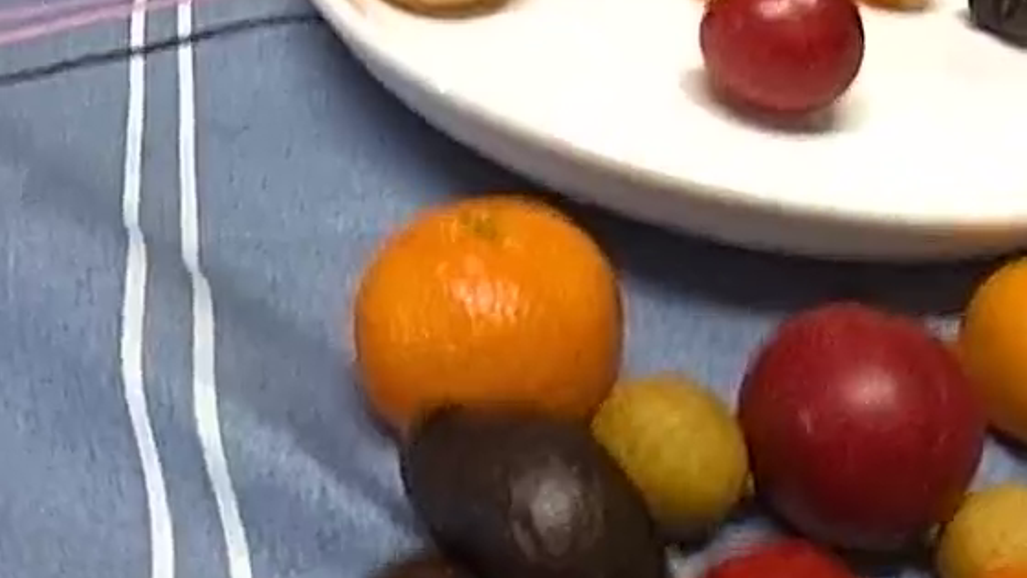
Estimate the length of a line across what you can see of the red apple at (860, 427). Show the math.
Physical size ~ 4.0 cm
Edges: (745, 382), (972, 472)
Apparent size = sqrt((972 - 745)**2 + (472 - 382)**2) = 244 px
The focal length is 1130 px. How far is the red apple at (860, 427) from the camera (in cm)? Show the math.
Distance from the camera = focal length * physical size / apparent size = 1130 * 4.0 / 244 = 18.5 cm
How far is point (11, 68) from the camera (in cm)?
25.1
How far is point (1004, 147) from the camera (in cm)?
29.0
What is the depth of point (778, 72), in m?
0.256
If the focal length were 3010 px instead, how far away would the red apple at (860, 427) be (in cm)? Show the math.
Distance from the camera = focal length * physical size / apparent size = 3010 * 4.0 / 244 = 49.3 cm
